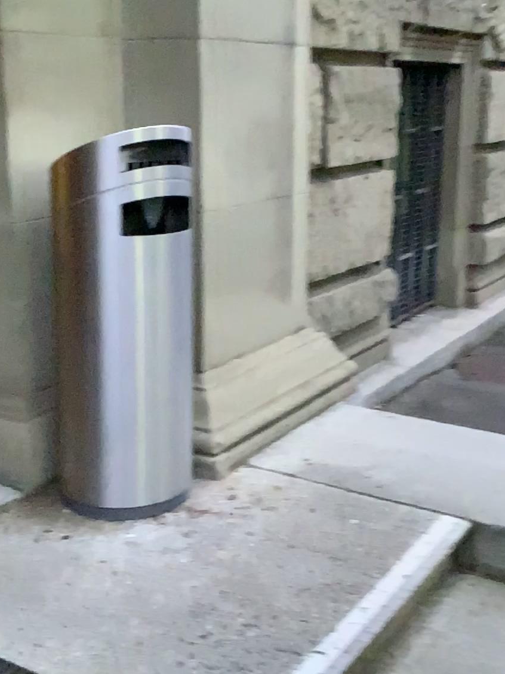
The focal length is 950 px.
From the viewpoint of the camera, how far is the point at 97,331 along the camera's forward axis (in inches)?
97.0

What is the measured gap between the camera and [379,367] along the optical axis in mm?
4988

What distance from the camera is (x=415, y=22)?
4.66 m

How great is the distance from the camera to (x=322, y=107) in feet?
13.2

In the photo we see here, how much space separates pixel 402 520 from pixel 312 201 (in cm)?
180

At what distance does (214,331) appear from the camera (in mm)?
2934

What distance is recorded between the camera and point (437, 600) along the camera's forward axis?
249cm

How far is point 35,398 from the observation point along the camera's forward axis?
9.00ft

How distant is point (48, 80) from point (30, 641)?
1.49 meters

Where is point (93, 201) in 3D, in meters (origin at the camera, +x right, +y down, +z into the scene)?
(-0.40, -0.34, 2.39)

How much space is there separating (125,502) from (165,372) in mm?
366

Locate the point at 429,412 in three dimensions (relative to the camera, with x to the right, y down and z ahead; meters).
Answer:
(0.85, 0.36, 4.60)

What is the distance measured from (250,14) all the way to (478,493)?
1600mm

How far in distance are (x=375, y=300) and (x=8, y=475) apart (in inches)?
99.0

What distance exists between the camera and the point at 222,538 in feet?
8.30

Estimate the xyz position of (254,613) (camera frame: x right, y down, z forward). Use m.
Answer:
(0.01, 0.62, 2.17)

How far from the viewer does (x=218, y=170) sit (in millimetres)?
2857
